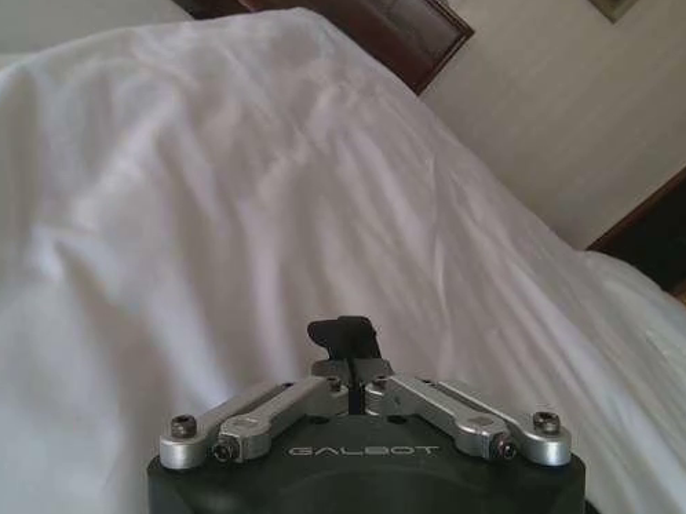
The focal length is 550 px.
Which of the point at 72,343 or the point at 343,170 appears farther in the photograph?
the point at 343,170

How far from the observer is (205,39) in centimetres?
69.9

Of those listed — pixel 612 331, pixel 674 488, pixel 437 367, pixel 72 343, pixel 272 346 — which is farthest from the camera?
pixel 612 331

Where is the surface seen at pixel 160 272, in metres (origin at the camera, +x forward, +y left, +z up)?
(0.288, 0.098, -0.008)

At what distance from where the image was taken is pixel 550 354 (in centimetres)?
67.2

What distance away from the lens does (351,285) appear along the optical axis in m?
0.435

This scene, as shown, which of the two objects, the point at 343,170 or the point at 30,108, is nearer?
the point at 30,108

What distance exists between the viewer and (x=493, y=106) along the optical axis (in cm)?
328.7

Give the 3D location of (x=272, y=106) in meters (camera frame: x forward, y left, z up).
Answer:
(0.630, 0.083, 0.176)

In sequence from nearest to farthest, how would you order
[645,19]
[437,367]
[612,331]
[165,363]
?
[165,363] < [437,367] < [612,331] < [645,19]

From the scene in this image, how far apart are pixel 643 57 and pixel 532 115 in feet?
2.147

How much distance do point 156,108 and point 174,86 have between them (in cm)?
7.2

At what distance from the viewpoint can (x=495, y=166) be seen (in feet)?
11.276

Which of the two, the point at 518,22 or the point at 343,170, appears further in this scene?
the point at 518,22

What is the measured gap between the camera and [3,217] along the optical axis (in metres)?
0.247

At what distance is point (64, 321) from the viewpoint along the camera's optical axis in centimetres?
22.9

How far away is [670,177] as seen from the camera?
338.8 cm

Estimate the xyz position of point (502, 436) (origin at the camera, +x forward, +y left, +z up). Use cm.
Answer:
(13.1, -3.8, -4.2)

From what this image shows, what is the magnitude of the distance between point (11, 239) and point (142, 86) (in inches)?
9.51

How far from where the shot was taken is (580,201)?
3.504 meters

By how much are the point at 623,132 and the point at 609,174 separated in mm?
260

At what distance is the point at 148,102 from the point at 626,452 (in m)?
0.597

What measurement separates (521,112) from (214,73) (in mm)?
3033
